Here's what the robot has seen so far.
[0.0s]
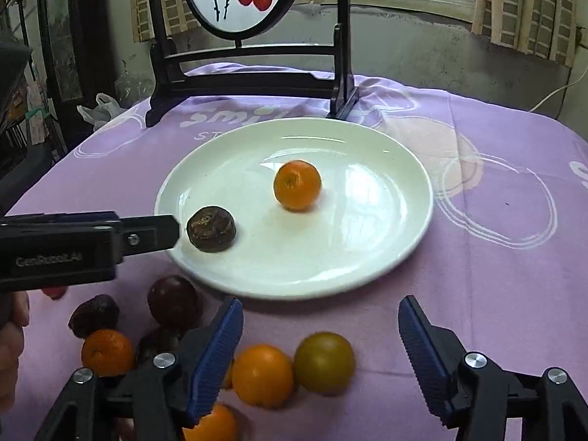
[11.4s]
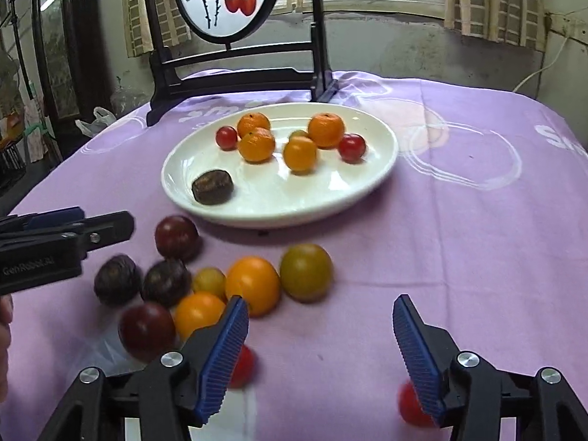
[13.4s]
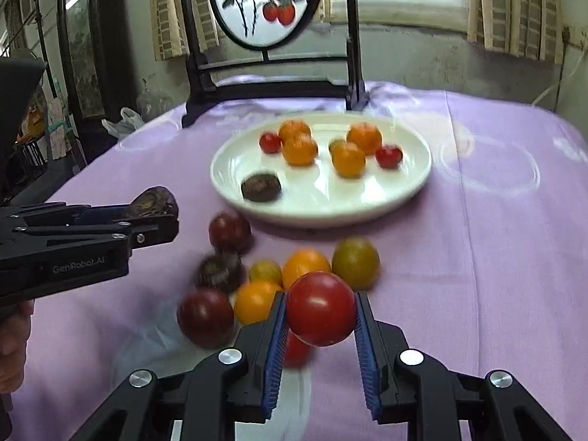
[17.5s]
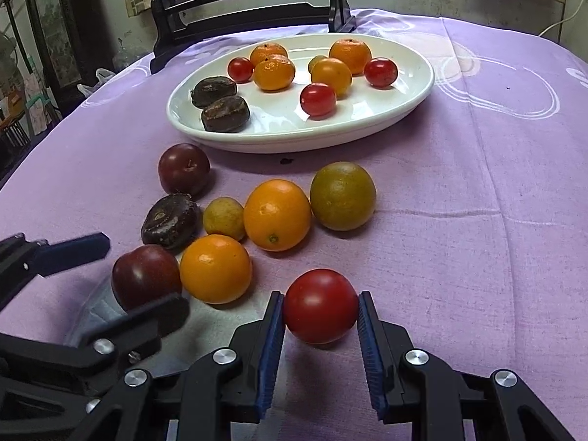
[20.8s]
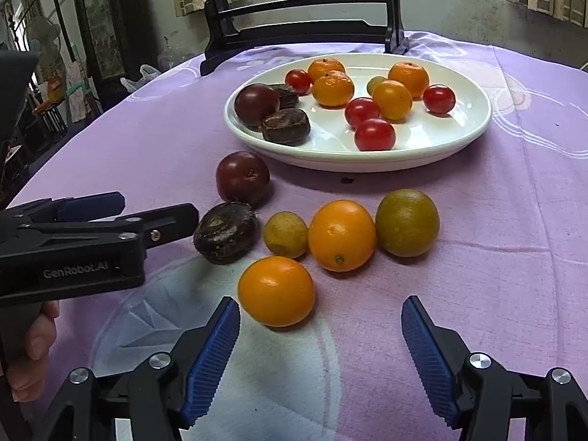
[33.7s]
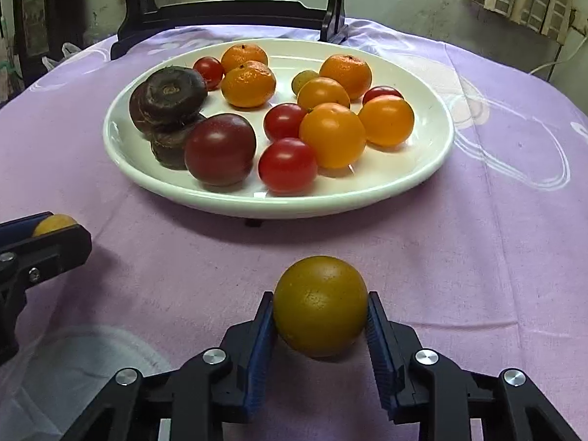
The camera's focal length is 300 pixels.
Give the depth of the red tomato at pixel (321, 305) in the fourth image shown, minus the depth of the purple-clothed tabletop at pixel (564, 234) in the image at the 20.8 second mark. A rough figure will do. -5 cm
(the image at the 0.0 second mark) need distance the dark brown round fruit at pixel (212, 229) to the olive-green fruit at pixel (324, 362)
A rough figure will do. 14 cm
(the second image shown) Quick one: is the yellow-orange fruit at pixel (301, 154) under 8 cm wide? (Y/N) Y
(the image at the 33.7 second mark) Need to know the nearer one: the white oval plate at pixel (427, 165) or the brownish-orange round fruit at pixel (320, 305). The brownish-orange round fruit
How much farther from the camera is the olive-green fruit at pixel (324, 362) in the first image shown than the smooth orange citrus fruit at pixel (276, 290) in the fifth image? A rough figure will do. 2 cm
